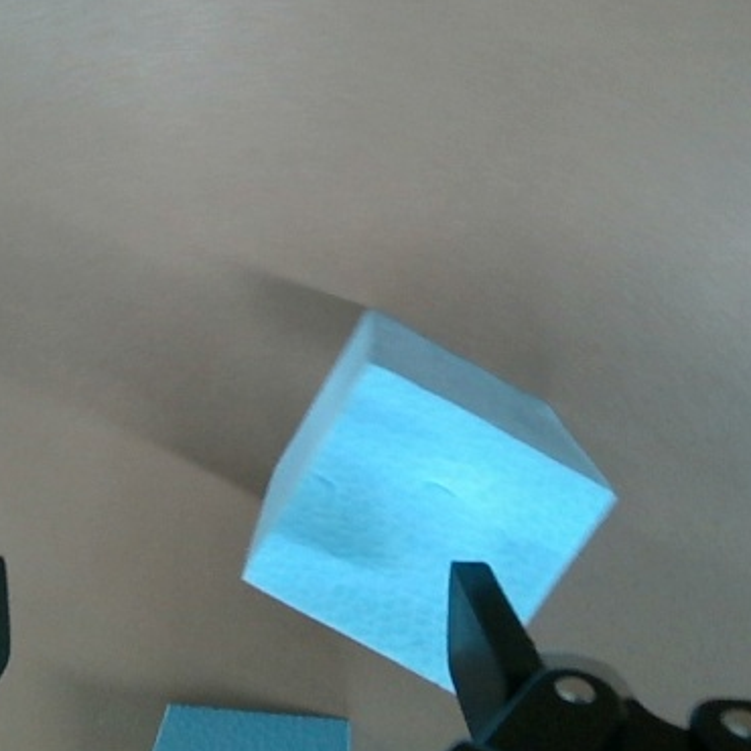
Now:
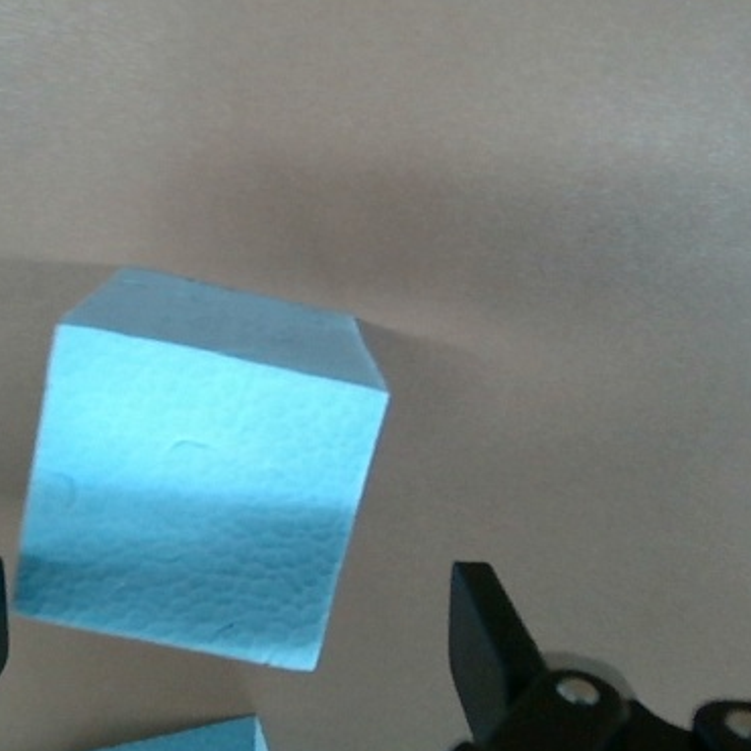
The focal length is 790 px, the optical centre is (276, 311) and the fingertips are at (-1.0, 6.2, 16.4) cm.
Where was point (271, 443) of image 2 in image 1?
[506, 507]
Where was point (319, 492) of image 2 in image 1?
[531, 557]
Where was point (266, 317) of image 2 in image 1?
[494, 390]
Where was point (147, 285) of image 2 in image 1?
[398, 334]
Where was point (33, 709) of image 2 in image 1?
[160, 656]
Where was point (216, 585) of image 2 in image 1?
[419, 607]
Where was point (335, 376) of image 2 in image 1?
[572, 467]
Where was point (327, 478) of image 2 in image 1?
[542, 547]
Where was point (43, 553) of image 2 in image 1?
[287, 538]
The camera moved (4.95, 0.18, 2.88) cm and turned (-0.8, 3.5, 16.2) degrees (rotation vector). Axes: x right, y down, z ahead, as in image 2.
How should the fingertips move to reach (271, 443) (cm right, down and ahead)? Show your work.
Match in image 1: (506, 507)
Lens distortion: small
Without the rotation = (506, 507) rotated by (0.8, -3.5, -16.2) degrees = (497, 428)
Disparity in x = 497 - 271 = 226 px
Pixels from centre = 497 - 276 = 221 px
Depth = (focal length × move right - pixels from centre × move ahead) / disparity = (790 × 4.95 - 221 × 2.88) / 226 = (3910.5 - 636.48) / 226 = 3274.02 / 226 = 14.5 cm
Right of the camera = (x - centre x) × depth / focal length = (271 - 276) × 14.5 / 790 = -0.1 cm
Down from the camera = (y - centre y) × depth / focal length = (443 - 311) × 14.5 / 790 = 2.4 cm
From the fingertips = (right, down, depth) - fingertips = (-0.1, 2.4, 14.5) - (-1.0, 6.2, 16.4) = (0.9, -3.8, -1.9) cm
Between the fingers? no
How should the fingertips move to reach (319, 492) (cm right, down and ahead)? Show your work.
Match in image 1: (531, 557)
Lens distortion: small
Without the rotation = (531, 557) rotated by (0.8, -3.5, -16.2) degrees = (534, 468)
Disparity in x = 534 - 319 = 215 px
Pixels from centre = 534 - 276 = 258 px
Depth = (focal length × move right - pixels from centre × move ahead) / disparity = (790 × 4.95 - 258 × 2.88) / 215 = (3910.5 - 743.04) / 215 = 3167.46 / 215 = 14.7 cm
Right of the camera = (x - centre x) × depth / focal length = (319 - 276) × 14.7 / 790 = 0.8 cm
Down from the camera = (y - centre y) × depth / focal length = (492 - 311) × 14.7 / 790 = 3.4 cm
From the fingertips = (right, down, depth) - fingertips = (0.8, 3.4, 14.7) - (-1.0, 6.2, 16.4) = (1.8, -2.8, -1.7) cm
Between the fingers? no
